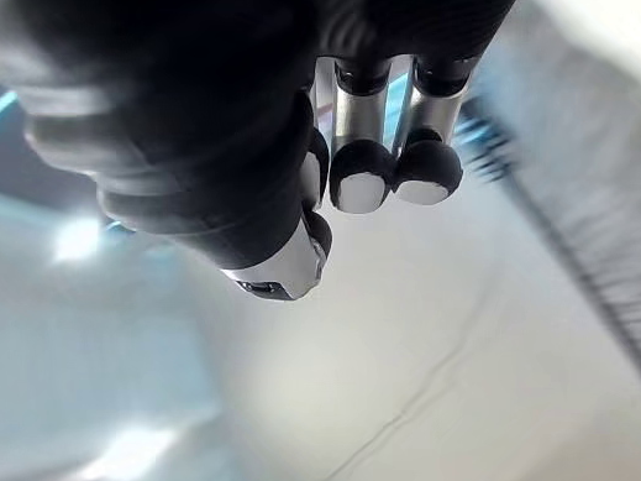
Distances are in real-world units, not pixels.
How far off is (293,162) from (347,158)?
0.051 metres

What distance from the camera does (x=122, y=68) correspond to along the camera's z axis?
0.155ft

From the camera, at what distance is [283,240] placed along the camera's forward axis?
8.6 cm

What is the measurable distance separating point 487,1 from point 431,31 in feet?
0.039

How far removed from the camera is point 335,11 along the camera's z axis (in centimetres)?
7.1

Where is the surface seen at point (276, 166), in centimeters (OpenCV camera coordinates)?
(-0.8, -1.4, 7.0)

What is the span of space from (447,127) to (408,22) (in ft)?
0.199

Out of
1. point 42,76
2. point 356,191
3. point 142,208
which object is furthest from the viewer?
point 356,191

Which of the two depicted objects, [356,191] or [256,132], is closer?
[256,132]

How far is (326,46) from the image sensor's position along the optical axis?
0.076 metres

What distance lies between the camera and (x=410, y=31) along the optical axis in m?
0.084

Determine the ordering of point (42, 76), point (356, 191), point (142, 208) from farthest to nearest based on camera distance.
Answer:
point (356, 191) → point (142, 208) → point (42, 76)

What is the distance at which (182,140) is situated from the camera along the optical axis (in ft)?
0.188

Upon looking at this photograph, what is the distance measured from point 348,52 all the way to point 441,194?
0.068 m

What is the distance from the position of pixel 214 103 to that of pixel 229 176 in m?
0.013

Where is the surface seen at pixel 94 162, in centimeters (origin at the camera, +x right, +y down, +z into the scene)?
(-3.6, -1.2, 5.9)

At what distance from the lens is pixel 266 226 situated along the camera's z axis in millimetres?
78

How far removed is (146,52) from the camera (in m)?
0.047

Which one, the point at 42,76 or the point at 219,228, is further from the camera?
the point at 219,228

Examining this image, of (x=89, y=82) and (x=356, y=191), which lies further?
(x=356, y=191)

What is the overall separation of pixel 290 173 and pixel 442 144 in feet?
0.257

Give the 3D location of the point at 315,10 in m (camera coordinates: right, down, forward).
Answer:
(-0.001, -0.040, 0.065)

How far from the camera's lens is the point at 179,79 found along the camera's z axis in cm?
5.1
